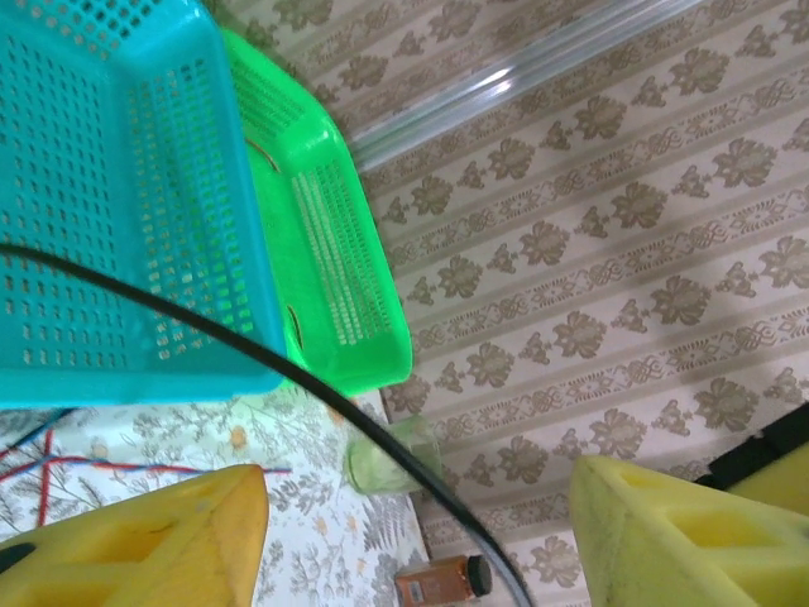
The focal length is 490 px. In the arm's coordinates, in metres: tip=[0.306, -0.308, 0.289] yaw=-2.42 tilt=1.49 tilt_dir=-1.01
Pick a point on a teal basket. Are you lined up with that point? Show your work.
Teal basket: at (115, 190)
Spot straight below the gripper: left of the image
Offset right in the image ≈ -0.047 m, ignoring height (the point only appears right of the landing spot because of the viewpoint)
Offset up in the image ≈ 0.319 m
Image right, in the arm's axes = (cos(yaw), sin(yaw)) = (cos(-2.42), sin(-2.42)) = (-0.751, -0.661)
Image up, in the arm's axes = (-sin(yaw), cos(yaw)) = (0.661, -0.751)
Move = offset right · image right + offset up · image up = -0.047 · (-0.751, -0.661) + 0.319 · (0.661, -0.751) = (0.246, -0.209) m
Goal = tip + move = (0.306, -0.308) + (0.246, -0.209) = (0.552, -0.517) m
Distance to move = √(0.246² + (-0.209)²) = 0.323 m
Lined up (within 0.02 m)? 0.323 ≥ 0.02, so no
